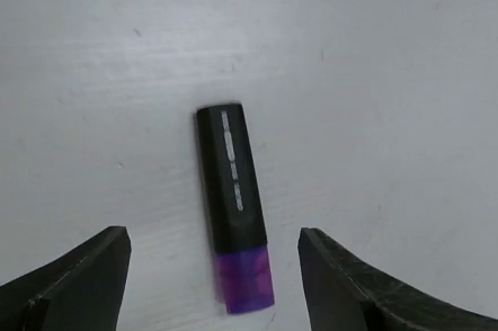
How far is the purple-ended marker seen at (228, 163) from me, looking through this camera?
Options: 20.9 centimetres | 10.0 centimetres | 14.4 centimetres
20.9 centimetres
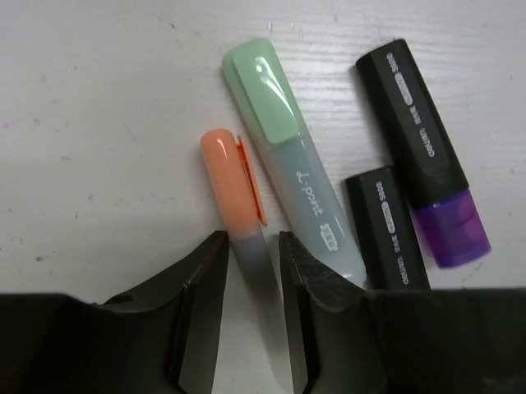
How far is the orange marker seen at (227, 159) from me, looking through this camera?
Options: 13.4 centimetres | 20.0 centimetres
13.4 centimetres
